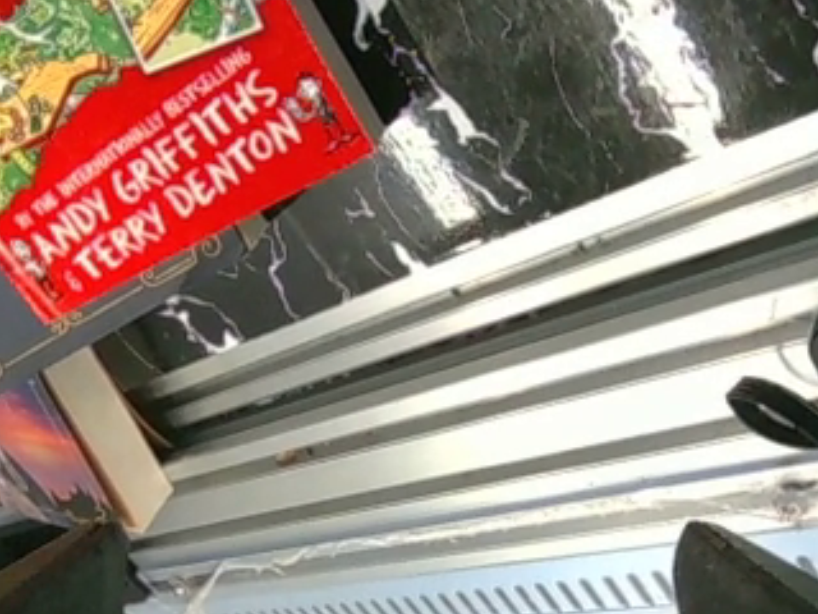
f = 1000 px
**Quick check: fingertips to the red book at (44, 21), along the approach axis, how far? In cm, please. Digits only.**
17.8

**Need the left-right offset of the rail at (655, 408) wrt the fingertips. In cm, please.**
8.2 to the right

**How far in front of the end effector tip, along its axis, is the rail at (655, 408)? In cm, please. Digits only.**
13.0

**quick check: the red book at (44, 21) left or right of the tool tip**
left

